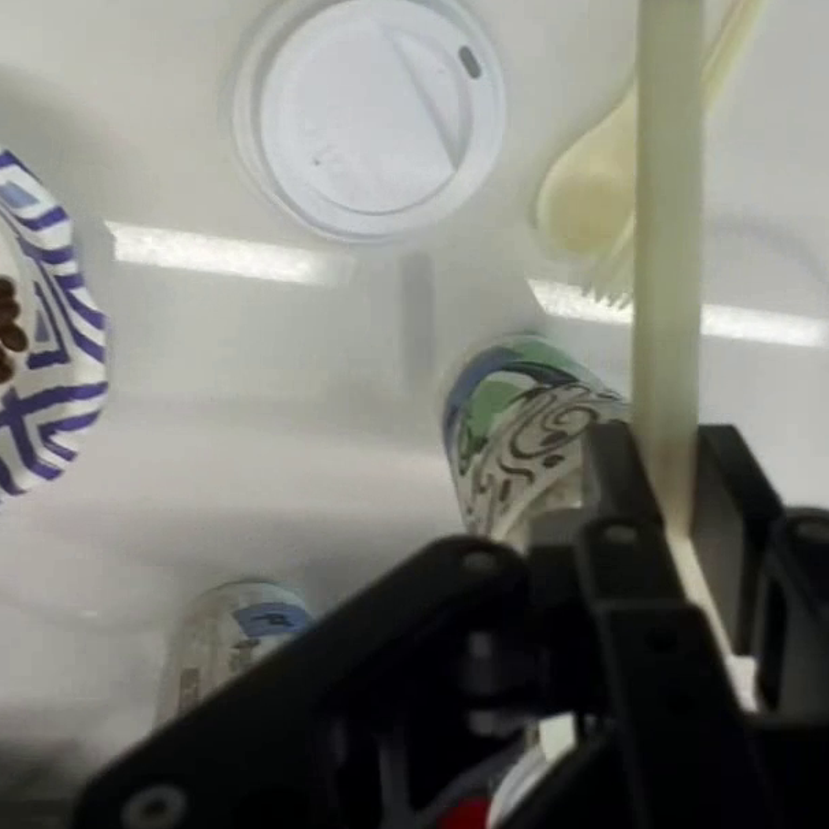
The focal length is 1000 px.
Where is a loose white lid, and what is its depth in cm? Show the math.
Position in the image: (371, 106)
Edges: (242, 155), (495, 52)
Apparent size = sqrt((495 - 242)^2 + (155 - 52)^2) = 273 px
True size ≈ 8.9 cm
Depth = focal length * true size / apparent size = 1000 * 8.9 / 273 = 32.6 cm
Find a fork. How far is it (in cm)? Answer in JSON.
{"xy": [751, 8], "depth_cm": 35.5}
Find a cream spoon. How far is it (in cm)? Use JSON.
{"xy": [591, 188], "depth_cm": 36.1}
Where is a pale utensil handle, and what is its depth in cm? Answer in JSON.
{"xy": [670, 222], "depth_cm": 15.9}
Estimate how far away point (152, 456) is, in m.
0.367
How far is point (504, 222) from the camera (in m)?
0.365
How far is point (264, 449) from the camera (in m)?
0.378
